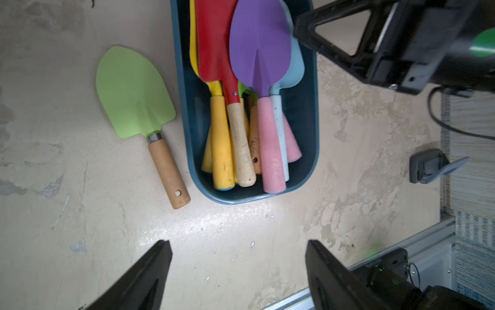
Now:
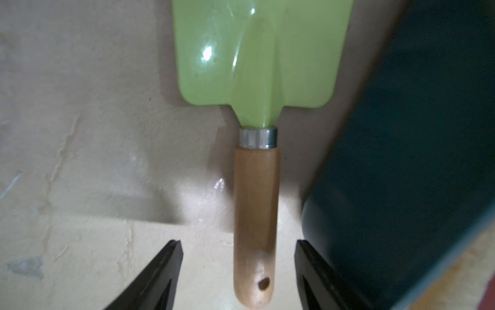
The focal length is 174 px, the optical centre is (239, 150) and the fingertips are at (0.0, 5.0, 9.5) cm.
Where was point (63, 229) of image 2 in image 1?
[91, 217]
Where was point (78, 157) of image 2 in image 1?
[90, 178]
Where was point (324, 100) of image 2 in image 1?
[173, 115]
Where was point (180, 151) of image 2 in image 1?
[129, 159]
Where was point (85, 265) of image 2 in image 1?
[105, 236]
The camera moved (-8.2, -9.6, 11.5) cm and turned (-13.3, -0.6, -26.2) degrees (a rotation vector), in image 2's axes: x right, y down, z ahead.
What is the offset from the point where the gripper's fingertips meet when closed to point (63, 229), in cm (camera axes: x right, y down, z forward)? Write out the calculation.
Same point in image 1: (91, 217)
Lens distortion: small
Without the rotation = (91, 217) rotated by (13.3, 0.6, 26.2) degrees = (91, 106)
Parallax in y = 106 - 229 = -123 px
Pixels from centre = 106 - 150 = -44 px
Depth = (focal length * move down - pixels from centre * move ahead) / parallax = (174 * (-9.6) - (-44) * 11.5) / (-123) = (-1670.4 - (-506)) / (-123) = -1164.4 / (-123) = 9.5 cm
Right of the camera ~ -9.7 cm
Down from the camera ~ 4.0 cm
Offset = (right, down, depth) - fingertips = (-9.7, 4.0, 9.5) - (0.0, 5.0, 9.5) = (-9.7, -1.0, 0.0) cm
Between the fingers? no
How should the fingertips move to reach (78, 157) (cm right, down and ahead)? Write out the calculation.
Same point in image 1: (90, 178)
Lens distortion: small
Without the rotation = (90, 178) rotated by (13.3, 0.6, 26.2) degrees = (100, 69)
Parallax in y = 69 - 157 = -88 px
Pixels from centre = 69 - 150 = -81 px
Depth = (focal length * move down - pixels from centre * move ahead) / parallax = (174 * (-9.6) - (-81) * 11.5) / (-88) = (-1670.4 - (-931.5)) / (-88) = -738.9 / (-88) = 8.4 cm
Right of the camera = (x - centre x) * depth / focal length = (78 - 239) * 8.4 / 174 = -7.8 cm
Down from the camera = (y - centre y) * depth / focal length = (157 - 150) * 8.4 / 174 = 0.3 cm
Offset = (right, down, depth) - fingertips = (-7.8, 0.3, 8.4) - (0.0, 5.0, 9.5) = (-7.8, -4.7, -1.1) cm
Between the fingers? no
